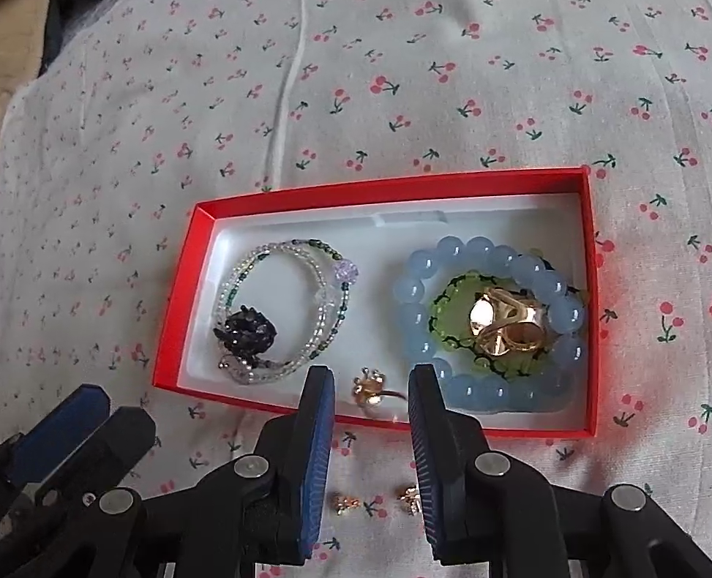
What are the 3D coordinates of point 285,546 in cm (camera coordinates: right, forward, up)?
(-1.2, 6.6, -4.3)

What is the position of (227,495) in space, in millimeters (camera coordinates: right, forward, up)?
(-23, 71, -36)

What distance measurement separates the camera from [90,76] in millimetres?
418

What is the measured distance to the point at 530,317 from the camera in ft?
0.451

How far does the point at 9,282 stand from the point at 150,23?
33.5cm

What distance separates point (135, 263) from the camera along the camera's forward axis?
0.960 ft

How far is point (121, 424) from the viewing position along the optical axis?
0.148 m

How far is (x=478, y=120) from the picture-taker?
216 mm

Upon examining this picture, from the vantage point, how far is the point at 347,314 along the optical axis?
0.183 metres

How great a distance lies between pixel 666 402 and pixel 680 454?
23mm

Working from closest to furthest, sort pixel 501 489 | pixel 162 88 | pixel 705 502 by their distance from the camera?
1. pixel 501 489
2. pixel 705 502
3. pixel 162 88

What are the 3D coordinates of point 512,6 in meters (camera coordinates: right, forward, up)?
(0.099, 0.231, 0.179)

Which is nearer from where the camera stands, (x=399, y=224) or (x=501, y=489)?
(x=501, y=489)

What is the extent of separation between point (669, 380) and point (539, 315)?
72 millimetres

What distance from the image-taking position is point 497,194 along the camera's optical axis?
16.3 centimetres

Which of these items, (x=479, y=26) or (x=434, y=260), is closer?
(x=434, y=260)

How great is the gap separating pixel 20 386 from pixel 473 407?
411 mm

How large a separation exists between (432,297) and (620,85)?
0.154 m

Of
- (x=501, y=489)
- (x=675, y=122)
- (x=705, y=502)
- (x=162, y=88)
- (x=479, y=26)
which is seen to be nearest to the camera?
(x=501, y=489)

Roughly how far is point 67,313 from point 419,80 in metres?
0.320

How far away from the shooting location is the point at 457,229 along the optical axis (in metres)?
0.172

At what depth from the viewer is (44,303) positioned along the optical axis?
1.129ft

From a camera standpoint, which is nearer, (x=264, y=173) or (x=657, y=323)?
(x=657, y=323)
